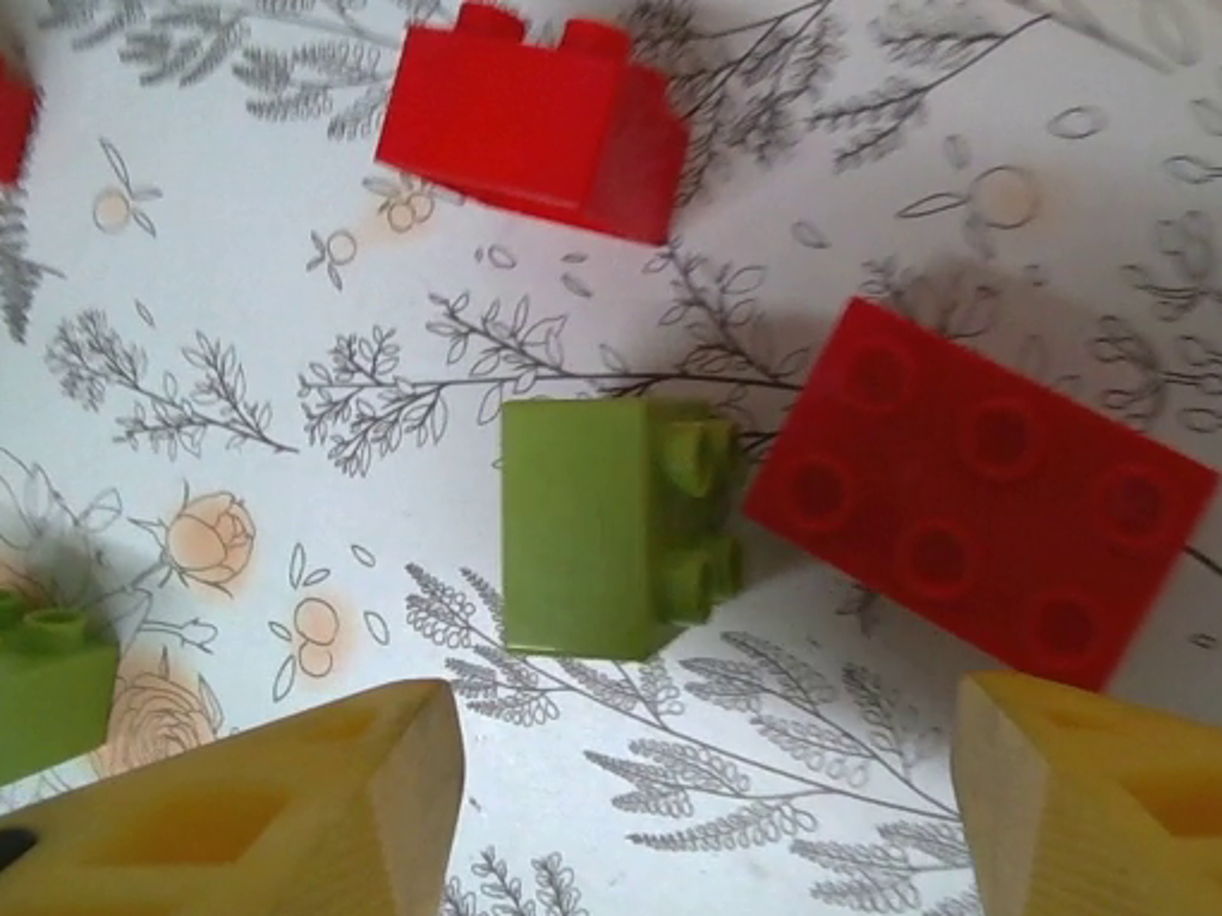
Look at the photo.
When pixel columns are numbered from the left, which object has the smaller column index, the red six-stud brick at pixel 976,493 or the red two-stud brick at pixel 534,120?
The red two-stud brick.
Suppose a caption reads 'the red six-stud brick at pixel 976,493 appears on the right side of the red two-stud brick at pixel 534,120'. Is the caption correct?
Yes.
